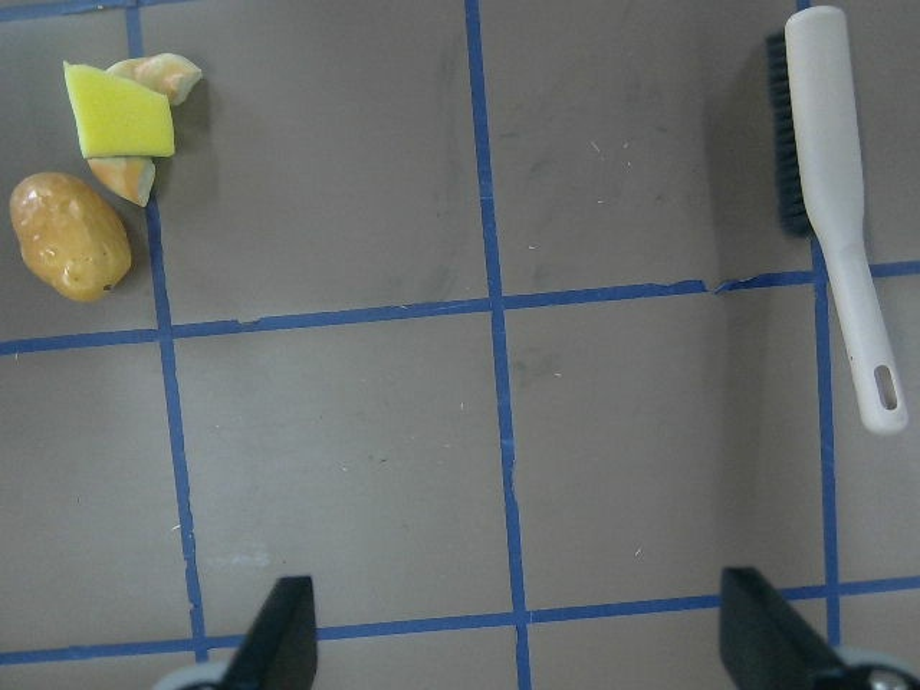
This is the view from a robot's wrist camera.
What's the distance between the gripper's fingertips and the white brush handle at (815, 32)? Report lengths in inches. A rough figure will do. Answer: The fingertips are 17 inches from the white brush handle at (815, 32).
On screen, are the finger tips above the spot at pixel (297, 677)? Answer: Yes.
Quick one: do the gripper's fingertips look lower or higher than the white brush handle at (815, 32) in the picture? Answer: The gripper's fingertips are lower in the picture.
